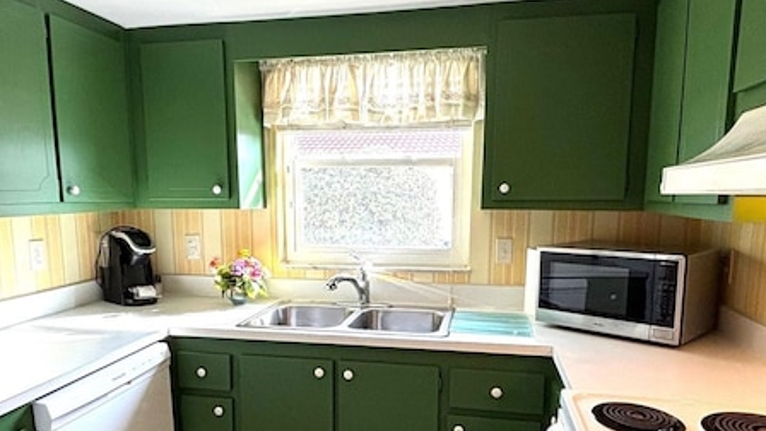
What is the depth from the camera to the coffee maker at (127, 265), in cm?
258.6
